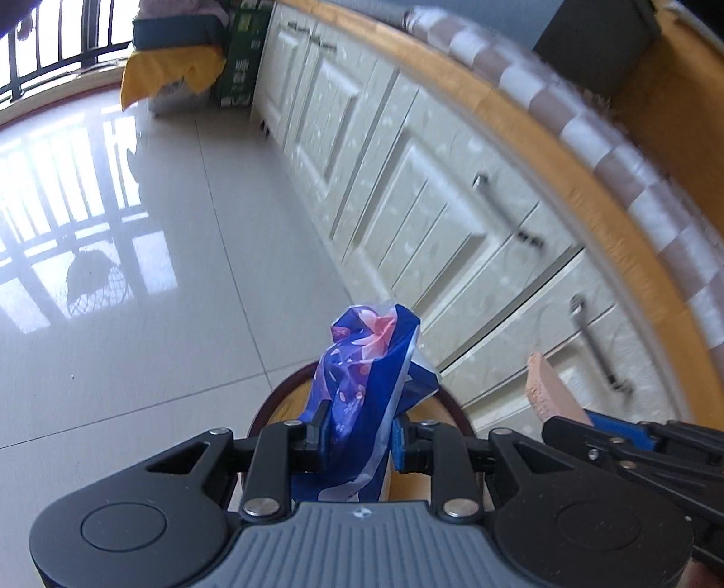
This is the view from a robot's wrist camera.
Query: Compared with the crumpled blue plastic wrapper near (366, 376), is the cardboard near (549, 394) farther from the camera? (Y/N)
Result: Y
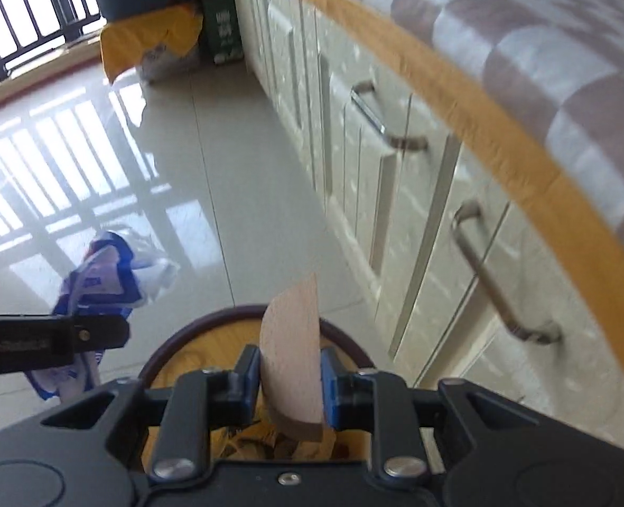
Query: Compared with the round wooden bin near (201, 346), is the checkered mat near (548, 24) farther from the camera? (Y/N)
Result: N
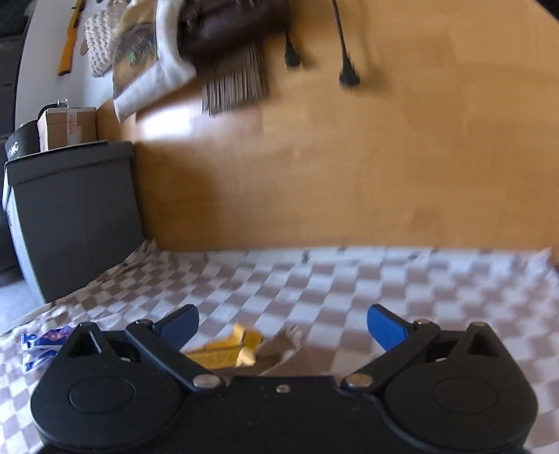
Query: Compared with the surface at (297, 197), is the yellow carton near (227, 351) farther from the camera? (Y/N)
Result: N
